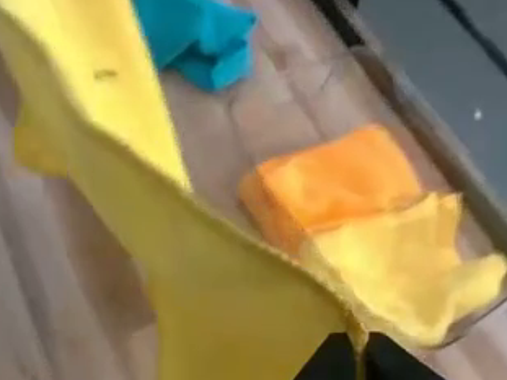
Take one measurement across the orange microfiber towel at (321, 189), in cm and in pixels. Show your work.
Real span ≈ 15.2 cm
Edge pixels: (254, 218), (402, 155)
Span in the image = √((402 − 254)² + (218 − 155)²) = 161 px
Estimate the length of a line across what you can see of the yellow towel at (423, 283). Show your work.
Real span ≈ 11.3 cm
Edge pixels: (370, 217), (454, 321)
Span in the image = √((454 − 370)² + (321 − 217)²) = 134 px
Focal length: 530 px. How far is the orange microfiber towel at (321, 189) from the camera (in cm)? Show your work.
Distance from the camera = focal length × real span / span in the image = 530 × 15.2 / 161 = 50.0 cm
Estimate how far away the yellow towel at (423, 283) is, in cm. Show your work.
Distance from the camera = focal length × real span / span in the image = 530 × 11.3 / 134 = 44.7 cm
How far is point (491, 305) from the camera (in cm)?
49.1
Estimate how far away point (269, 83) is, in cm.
57.7
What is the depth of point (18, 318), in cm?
40.3
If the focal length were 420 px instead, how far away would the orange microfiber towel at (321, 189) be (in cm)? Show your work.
Distance from the camera = focal length × real span / span in the image = 420 × 15.2 / 161 = 39.7 cm
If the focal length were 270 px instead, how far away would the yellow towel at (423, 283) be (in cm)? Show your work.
Distance from the camera = focal length × real span / span in the image = 270 × 11.3 / 134 = 22.8 cm
